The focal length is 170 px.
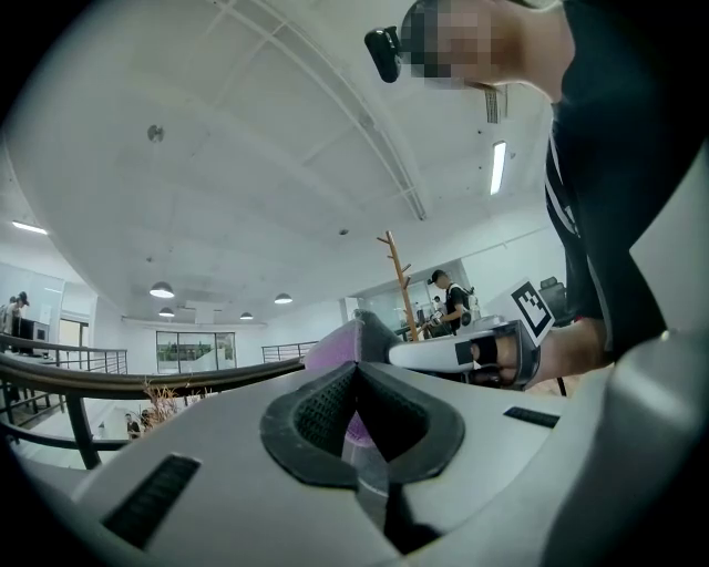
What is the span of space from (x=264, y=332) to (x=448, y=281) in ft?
24.11

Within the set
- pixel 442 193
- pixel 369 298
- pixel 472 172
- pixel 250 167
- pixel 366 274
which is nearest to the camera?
pixel 250 167

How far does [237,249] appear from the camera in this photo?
390.9 cm

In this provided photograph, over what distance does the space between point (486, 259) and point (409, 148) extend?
2.80 m

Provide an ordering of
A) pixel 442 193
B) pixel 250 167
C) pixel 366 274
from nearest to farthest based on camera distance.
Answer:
pixel 250 167 < pixel 442 193 < pixel 366 274

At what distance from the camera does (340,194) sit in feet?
10.03

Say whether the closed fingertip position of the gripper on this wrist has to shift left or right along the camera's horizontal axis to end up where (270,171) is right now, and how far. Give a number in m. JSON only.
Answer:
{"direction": "left", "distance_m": 1.348}

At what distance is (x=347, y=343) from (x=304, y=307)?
5.93 m

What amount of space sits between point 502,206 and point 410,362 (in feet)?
15.51

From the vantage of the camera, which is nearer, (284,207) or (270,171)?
(270,171)

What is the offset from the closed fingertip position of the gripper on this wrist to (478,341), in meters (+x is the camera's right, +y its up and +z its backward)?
(0.108, -0.005, -0.021)

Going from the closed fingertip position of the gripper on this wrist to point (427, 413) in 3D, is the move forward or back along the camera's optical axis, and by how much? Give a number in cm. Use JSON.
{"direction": "back", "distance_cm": 5.3}

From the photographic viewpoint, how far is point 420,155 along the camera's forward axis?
2.30 meters

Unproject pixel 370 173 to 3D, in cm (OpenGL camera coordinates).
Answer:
(28.6, 188.2, -267.1)

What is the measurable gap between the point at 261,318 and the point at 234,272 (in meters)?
2.72

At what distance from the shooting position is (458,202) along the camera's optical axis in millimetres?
3483

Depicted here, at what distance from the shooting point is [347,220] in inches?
151.30

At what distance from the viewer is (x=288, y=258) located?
484.7cm

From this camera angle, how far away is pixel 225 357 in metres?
5.69

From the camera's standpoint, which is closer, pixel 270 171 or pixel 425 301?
pixel 270 171

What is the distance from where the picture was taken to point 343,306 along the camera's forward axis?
16.624 feet

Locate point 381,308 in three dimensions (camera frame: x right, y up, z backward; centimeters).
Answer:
(88.2, -94.0, -533.8)

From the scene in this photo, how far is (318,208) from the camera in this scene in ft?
10.80

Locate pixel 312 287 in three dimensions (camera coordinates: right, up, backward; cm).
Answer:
(-133.8, -25.6, -532.0)

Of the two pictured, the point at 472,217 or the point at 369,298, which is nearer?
the point at 472,217

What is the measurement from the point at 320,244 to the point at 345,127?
10.087ft

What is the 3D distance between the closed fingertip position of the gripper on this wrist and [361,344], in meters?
0.04
